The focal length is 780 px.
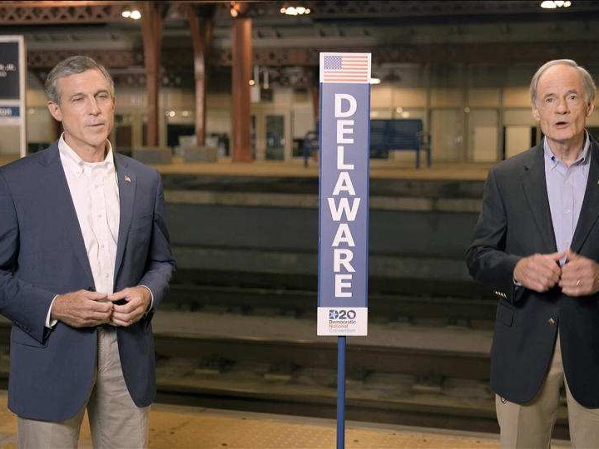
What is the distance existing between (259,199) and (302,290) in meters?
2.35

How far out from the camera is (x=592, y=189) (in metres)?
2.53

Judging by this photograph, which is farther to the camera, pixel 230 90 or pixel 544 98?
pixel 230 90

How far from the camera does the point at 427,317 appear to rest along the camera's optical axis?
7625 mm

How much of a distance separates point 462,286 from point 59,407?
20.0 feet

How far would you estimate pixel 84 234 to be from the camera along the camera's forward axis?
2.63 meters

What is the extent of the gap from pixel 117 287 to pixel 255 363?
4.08 metres

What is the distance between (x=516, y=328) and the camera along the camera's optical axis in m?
2.65

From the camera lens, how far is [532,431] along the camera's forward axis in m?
2.66

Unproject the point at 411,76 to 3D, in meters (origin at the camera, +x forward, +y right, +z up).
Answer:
(27.56, 3.99, 5.30)

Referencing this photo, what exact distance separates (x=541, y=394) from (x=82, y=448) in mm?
2917

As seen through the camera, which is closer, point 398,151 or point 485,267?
point 485,267

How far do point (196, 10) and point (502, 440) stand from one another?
19.5 metres

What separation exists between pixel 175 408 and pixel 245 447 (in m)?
1.16

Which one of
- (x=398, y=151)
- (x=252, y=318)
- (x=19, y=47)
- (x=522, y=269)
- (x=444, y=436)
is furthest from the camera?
(x=398, y=151)

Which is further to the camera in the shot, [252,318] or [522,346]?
[252,318]

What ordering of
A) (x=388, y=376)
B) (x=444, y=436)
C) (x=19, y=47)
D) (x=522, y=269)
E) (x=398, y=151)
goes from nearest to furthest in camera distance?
(x=522, y=269) < (x=444, y=436) < (x=388, y=376) < (x=19, y=47) < (x=398, y=151)

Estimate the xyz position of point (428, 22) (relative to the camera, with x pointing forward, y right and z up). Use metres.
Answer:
(25.50, 4.27, 6.69)

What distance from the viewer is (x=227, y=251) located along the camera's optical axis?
996cm

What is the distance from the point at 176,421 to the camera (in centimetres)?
510

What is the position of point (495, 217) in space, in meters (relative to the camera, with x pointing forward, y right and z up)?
(2.70, 0.69, 0.02)

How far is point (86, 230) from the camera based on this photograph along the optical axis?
2.63 metres

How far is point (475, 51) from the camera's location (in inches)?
990
